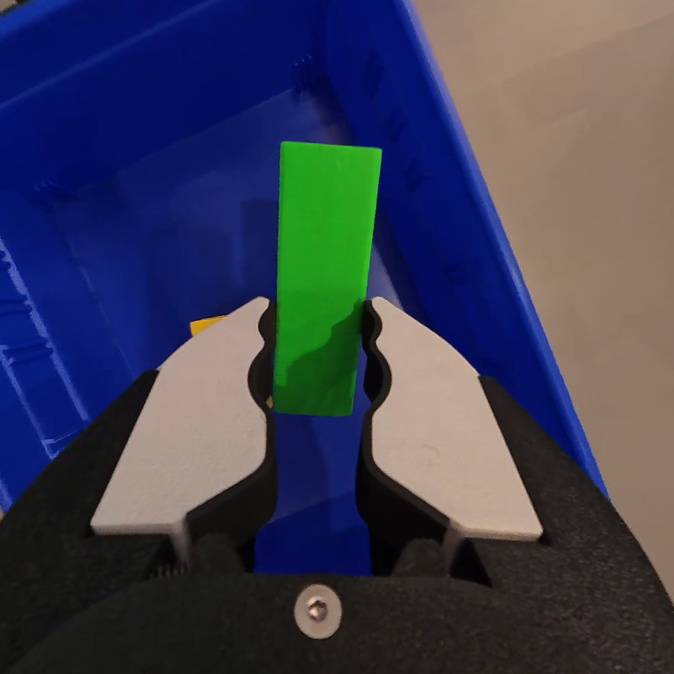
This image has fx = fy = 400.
### For my depth test, please say which of the green block located at [326, 263] and the surface at [192, 30] is the farther object.
the surface at [192, 30]

### what depth is the surface at [495, 33] at
9.0 inches

### depth of the surface at [363, 407]
10.0 inches

### What's the camera's distance to the surface at [517, 513]?
2.6 inches

### For this image, determine the depth of the surface at [412, 456].
3.0 inches

### Between the surface at [14, 217] and the green block located at [326, 263], how far is it?
7.4 inches

### Give me the direct distance from the surface at [448, 12] to the surface at [495, 33].
1.2 inches

### i need the depth for the surface at [448, 12]
9.0 inches

